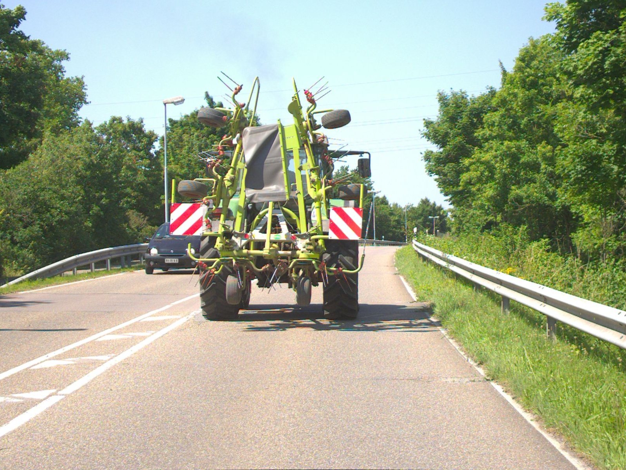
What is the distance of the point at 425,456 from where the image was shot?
8475 millimetres

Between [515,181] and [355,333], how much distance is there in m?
33.1

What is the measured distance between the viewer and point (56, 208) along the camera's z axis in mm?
53817

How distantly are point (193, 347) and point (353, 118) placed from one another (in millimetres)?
4287

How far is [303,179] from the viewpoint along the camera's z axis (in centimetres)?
1754

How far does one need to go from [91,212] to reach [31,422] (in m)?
46.3

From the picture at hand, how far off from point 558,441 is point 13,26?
32.5 meters

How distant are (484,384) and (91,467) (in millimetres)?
5045

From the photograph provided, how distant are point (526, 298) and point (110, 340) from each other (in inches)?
202

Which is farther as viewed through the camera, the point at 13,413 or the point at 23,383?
the point at 23,383

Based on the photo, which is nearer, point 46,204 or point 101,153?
point 46,204

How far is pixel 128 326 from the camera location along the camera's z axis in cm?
1831

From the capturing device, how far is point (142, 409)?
34.6ft

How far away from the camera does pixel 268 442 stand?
8.90 metres

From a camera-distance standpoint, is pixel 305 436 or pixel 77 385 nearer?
pixel 305 436

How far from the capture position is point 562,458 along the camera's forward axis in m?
8.47

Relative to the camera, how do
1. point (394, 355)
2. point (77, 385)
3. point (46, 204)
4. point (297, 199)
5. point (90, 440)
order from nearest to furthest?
point (90, 440) → point (77, 385) → point (394, 355) → point (297, 199) → point (46, 204)

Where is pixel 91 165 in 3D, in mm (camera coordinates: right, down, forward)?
(-9351, -2909, 56681)

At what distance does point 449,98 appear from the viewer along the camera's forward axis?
63.5 metres

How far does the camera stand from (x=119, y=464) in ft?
27.2

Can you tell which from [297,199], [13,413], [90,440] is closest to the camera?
[90,440]

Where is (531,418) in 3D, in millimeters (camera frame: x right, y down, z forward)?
(1650, 1374, 10154)

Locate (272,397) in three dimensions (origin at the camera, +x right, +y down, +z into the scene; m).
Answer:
(-0.34, 1.35, 11.18)
